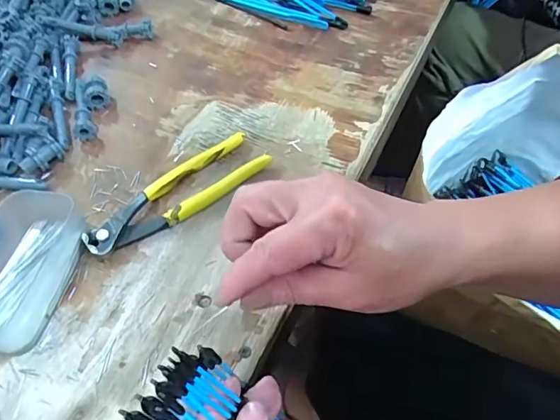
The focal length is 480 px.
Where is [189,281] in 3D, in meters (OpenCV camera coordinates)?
(-0.069, 0.054, 0.360)

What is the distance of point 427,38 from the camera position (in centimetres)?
51.1

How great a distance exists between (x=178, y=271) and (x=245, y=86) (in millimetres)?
223

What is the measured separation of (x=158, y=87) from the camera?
51.1 centimetres

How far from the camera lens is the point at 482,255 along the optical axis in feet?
0.778

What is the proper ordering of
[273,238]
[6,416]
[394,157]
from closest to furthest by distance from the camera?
[273,238], [6,416], [394,157]

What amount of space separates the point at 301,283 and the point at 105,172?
0.277 metres

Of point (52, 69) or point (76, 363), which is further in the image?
point (52, 69)

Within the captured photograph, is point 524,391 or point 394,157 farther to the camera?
point 394,157

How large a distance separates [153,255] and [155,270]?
1.4 cm

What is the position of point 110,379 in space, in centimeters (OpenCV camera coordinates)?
(-11.4, 11.4, 31.9)

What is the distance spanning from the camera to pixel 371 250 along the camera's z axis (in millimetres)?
210

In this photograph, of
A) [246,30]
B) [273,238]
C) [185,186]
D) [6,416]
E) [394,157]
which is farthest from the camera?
[394,157]

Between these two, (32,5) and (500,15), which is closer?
(32,5)

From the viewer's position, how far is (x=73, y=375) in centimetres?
32.3

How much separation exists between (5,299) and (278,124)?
0.272 m

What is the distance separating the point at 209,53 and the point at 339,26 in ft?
0.496

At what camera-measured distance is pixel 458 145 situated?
0.650 meters

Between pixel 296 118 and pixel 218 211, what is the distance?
132 millimetres

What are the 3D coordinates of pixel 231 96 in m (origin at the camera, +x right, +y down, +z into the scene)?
(-0.050, -0.118, 0.491)

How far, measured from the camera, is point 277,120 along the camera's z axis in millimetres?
462

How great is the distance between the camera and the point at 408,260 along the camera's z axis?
8.42 inches

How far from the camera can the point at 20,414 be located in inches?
12.25
